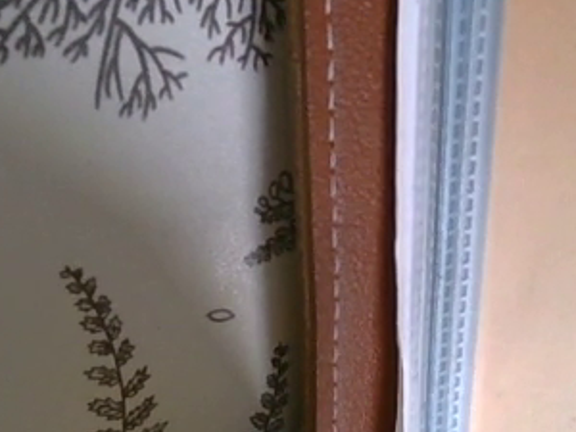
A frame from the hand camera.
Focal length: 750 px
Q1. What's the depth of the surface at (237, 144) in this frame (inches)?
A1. Its depth is about 3 in.

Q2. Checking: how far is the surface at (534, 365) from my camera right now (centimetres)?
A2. About 10 cm from the camera.

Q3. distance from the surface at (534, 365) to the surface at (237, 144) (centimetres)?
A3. Estimated: 5 cm.

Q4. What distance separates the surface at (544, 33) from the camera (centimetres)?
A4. 8 cm from the camera.

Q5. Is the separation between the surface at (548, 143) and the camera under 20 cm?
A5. Yes

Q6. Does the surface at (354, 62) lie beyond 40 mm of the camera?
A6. Yes

